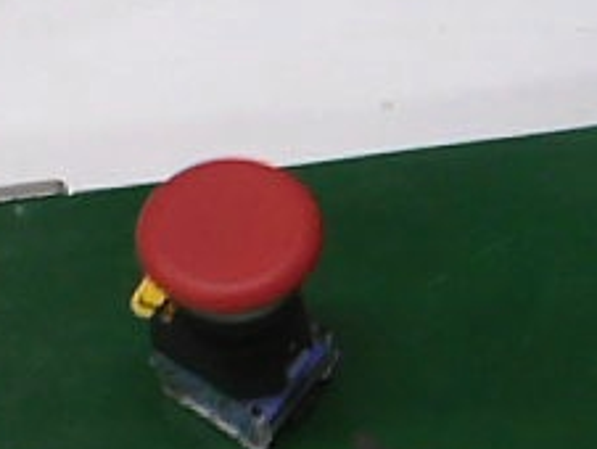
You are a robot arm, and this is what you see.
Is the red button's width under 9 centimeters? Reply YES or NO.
YES

